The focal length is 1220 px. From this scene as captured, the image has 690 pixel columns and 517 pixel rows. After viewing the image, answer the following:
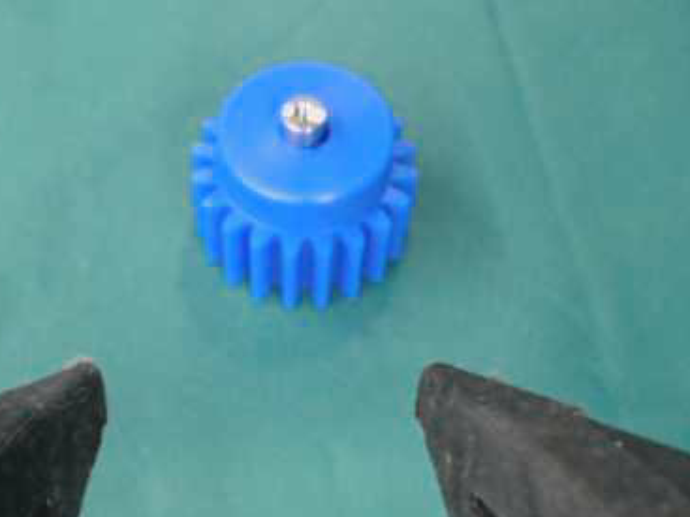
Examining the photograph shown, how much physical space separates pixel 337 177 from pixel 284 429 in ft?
0.234

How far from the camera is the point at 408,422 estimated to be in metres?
0.342

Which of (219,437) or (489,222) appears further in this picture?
(489,222)

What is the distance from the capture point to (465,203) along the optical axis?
0.384 m

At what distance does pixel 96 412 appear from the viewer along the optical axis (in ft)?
0.514

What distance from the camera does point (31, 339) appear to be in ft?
1.143

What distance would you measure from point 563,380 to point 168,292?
0.386 ft

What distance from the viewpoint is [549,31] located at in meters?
0.424

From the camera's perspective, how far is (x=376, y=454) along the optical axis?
1.103ft

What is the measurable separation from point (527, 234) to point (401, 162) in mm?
50

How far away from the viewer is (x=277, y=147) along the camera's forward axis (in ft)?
1.105

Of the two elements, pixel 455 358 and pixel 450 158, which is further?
pixel 450 158

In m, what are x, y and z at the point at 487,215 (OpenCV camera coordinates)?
(0.044, -0.013, 0.382)

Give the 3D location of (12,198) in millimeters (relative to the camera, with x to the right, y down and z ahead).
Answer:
(-103, -19, 375)

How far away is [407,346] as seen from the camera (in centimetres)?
35.6

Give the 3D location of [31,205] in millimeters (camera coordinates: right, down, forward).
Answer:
(-97, -16, 374)

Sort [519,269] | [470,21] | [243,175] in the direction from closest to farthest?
[243,175] < [519,269] < [470,21]

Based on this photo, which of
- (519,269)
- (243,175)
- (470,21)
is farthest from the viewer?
(470,21)

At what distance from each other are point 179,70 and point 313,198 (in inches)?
3.97

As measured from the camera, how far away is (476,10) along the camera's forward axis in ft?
1.403

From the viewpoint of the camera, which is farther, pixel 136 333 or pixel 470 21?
pixel 470 21

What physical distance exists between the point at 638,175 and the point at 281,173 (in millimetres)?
125

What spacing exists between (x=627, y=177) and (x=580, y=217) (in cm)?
2.3
